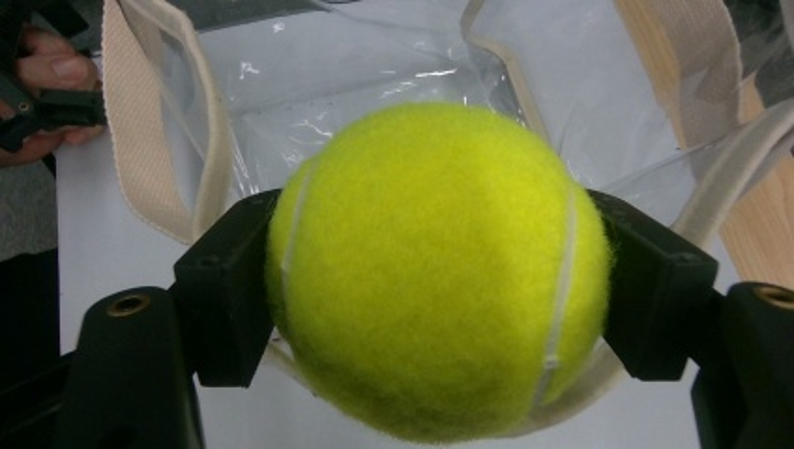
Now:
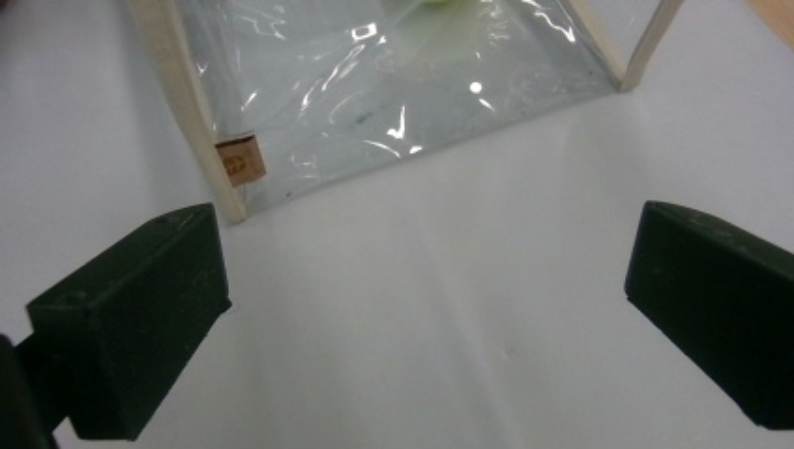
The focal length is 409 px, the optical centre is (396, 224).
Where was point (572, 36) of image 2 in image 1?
hidden
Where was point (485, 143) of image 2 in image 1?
hidden
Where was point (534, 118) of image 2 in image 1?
hidden
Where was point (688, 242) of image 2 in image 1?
on the gripper
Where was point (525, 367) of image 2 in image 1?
out of view
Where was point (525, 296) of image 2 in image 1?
out of view
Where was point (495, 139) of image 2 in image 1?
hidden
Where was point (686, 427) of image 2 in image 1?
out of view
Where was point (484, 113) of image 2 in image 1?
hidden
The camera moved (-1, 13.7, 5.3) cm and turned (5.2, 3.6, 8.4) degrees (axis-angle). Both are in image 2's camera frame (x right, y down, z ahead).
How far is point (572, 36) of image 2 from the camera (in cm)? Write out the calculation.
Same point in image 1: hidden, so can't triangulate
Depth by eye ≈ 25.6 cm
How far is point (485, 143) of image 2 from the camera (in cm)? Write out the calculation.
Same point in image 1: hidden, so can't triangulate
Depth by eye ≈ 23.5 cm
